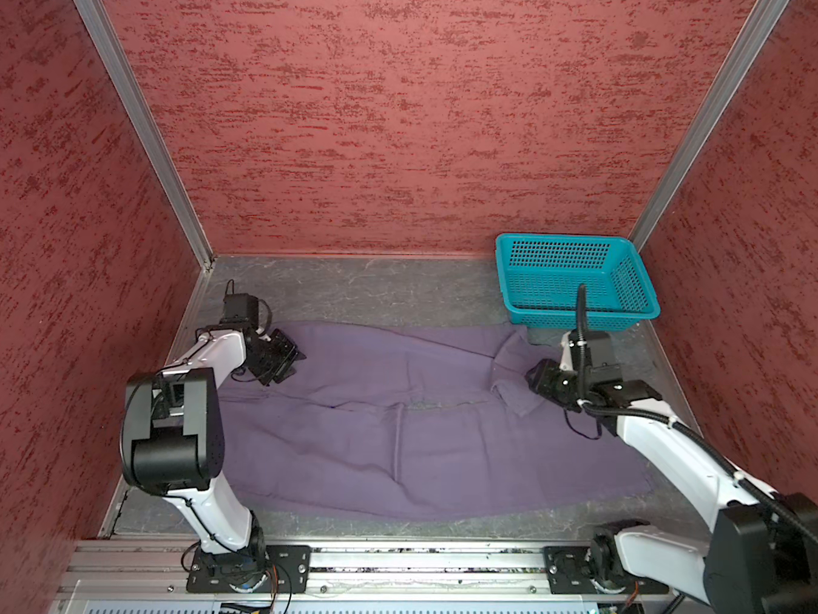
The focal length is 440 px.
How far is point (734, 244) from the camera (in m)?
0.88
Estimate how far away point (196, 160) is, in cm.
104.1
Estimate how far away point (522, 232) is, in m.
1.21
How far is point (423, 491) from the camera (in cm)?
83.6
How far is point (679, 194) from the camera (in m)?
1.05
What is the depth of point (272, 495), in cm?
82.8
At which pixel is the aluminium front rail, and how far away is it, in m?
(97, 569), 0.764 m
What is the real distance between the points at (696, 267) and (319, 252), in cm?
94.2
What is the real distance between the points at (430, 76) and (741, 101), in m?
0.61
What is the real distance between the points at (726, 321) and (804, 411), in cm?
22.2
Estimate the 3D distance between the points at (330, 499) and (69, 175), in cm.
73.7
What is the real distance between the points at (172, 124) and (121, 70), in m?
0.14
